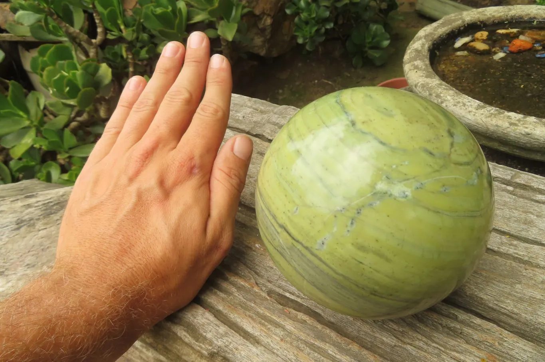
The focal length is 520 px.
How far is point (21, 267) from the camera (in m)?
0.474
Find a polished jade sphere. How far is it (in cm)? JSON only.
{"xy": [375, 202], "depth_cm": 33.6}
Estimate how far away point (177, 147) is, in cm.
47.0
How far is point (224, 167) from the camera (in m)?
0.457
